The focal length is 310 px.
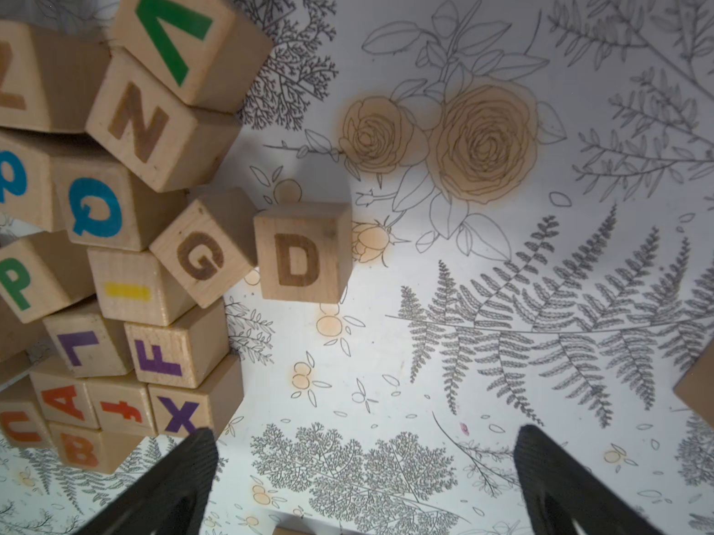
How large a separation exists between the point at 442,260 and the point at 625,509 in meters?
0.087

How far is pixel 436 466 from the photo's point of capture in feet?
0.558

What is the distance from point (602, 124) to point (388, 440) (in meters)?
0.164

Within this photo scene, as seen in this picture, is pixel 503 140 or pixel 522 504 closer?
pixel 503 140

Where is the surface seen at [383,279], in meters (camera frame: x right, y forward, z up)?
(0.012, 0.138, -0.005)

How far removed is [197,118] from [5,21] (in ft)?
0.198

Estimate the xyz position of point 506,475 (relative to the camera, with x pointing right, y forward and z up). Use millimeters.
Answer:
(81, 166, -106)

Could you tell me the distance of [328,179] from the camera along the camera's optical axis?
0.126 meters

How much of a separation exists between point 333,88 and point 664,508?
25.3 cm

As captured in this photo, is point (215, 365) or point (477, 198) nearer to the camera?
point (477, 198)

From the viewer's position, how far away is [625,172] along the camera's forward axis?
0.363ft

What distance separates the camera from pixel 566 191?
4.55 inches

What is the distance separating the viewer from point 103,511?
0.065 meters

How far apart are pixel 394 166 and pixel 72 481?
0.298 metres

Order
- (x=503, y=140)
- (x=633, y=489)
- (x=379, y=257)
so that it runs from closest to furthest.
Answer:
1. (x=503, y=140)
2. (x=379, y=257)
3. (x=633, y=489)

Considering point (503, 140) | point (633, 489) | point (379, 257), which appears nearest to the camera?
point (503, 140)

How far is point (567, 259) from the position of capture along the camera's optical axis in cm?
12.4

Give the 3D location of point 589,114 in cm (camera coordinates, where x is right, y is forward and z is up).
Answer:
(8.2, 10.7, 5.0)

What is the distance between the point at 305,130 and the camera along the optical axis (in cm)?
12.1

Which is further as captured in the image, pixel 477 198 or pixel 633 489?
pixel 633 489

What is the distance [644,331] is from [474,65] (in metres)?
0.125

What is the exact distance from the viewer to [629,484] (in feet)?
0.513

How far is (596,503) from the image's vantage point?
6.6 cm
